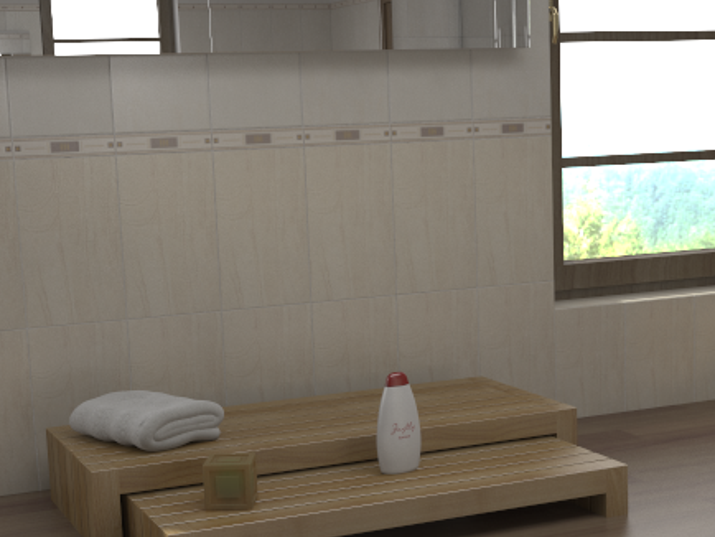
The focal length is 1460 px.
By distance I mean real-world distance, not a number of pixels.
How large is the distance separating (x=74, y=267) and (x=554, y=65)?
1868 millimetres

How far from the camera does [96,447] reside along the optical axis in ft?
13.3

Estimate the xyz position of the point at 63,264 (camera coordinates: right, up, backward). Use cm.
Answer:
(-88, 1, -444)

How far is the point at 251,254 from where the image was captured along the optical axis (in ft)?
15.3

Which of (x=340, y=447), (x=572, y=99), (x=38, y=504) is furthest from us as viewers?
(x=572, y=99)

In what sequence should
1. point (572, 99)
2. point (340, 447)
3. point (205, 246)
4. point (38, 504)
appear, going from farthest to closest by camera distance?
point (572, 99), point (205, 246), point (38, 504), point (340, 447)

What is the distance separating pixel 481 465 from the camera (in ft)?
13.1

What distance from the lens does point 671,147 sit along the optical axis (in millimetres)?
5462

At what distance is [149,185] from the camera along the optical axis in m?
4.53

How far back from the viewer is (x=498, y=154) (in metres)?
4.97

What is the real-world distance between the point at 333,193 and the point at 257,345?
0.55 meters

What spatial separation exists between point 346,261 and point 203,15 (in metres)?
0.91

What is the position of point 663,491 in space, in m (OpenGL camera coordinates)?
(0.88, -0.64, -4.15)

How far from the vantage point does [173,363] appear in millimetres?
4603

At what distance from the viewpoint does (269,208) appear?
468cm

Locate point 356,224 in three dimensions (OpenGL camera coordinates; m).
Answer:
(0.00, 0.14, -4.80)

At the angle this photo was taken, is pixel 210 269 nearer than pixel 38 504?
No

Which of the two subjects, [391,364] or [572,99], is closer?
[391,364]

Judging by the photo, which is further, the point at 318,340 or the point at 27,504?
the point at 318,340

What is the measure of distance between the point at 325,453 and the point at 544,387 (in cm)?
134

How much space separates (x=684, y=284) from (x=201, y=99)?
2058 millimetres

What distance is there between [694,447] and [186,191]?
1.81 meters

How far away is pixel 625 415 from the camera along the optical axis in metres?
5.19
